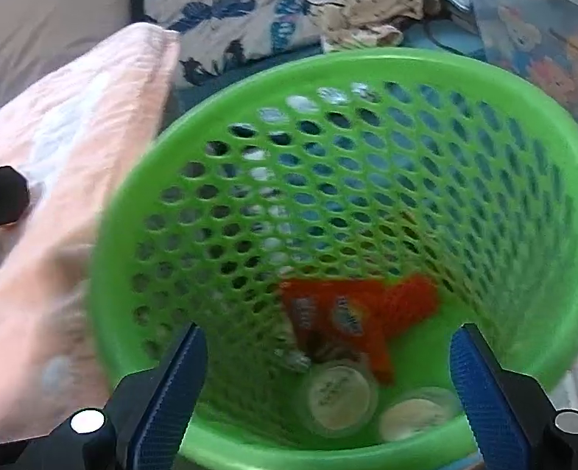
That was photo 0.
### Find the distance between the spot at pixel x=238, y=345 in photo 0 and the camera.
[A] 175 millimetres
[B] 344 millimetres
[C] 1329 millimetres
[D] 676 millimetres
B

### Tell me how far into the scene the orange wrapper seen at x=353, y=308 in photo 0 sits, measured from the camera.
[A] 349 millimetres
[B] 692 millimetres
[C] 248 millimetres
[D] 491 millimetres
A

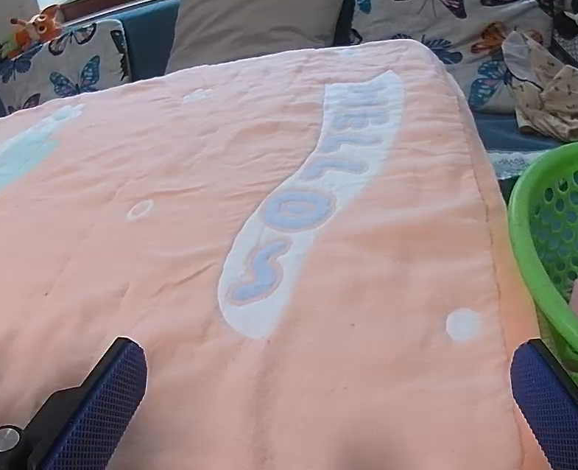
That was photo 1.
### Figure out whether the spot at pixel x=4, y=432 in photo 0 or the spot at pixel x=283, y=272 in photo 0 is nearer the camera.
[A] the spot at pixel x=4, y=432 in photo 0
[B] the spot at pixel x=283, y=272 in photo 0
A

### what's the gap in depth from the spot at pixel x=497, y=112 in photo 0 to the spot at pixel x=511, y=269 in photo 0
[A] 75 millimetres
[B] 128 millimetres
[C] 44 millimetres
C

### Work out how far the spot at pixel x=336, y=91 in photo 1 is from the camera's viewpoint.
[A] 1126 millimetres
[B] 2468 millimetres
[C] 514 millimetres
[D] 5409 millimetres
C

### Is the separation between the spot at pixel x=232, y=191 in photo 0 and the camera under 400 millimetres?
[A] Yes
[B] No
A

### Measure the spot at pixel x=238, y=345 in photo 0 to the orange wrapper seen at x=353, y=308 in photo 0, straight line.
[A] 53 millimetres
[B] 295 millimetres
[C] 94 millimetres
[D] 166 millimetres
C

